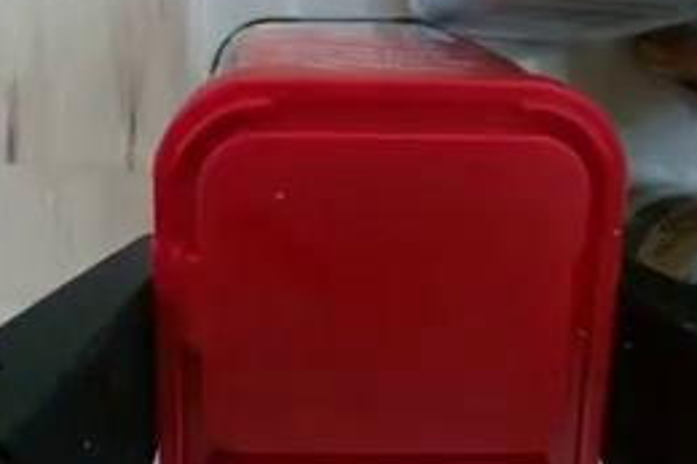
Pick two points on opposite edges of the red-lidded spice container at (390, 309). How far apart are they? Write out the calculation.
Physical size ≈ 4.5 cm
Edge pixels: (156, 313), (615, 313)
Size in the image = 615 − 156 = 459 px
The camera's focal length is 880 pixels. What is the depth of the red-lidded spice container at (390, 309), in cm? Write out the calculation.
Distance = focal length × physical size ÷ size in the image = 880 × 4.5 ÷ 459 = 8.6 cm
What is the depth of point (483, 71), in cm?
8.9
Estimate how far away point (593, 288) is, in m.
0.084
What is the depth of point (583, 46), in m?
0.187
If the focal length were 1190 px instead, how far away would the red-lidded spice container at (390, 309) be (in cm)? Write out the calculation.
Distance = focal length × physical size ÷ size in the image = 1190 × 4.5 ÷ 459 = 11.7 cm
